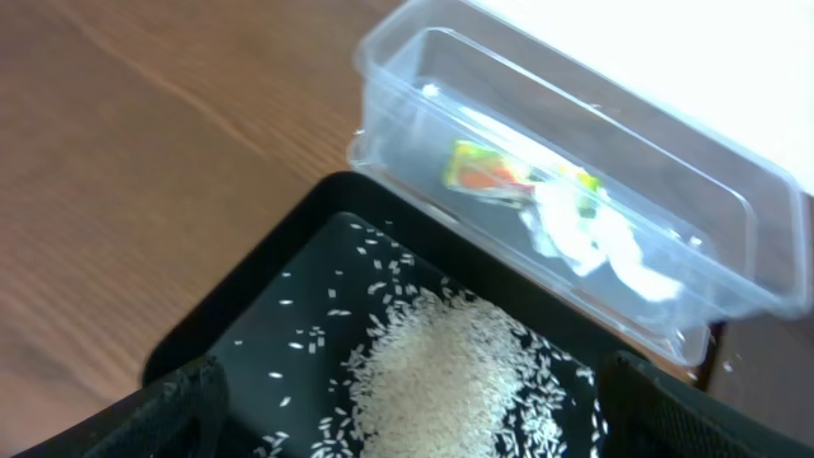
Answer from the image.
<question>With 10 cm more along my pointing direction, would I still be short of the black tray @ 307,248? Return a boolean.</question>
<answer>True</answer>
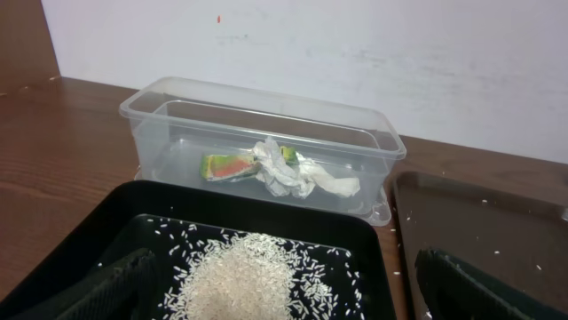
<question>With 36 cm more along my pointing direction, would I still be short of the black tray @ 113,231? Return a boolean.</question>
<answer>False</answer>
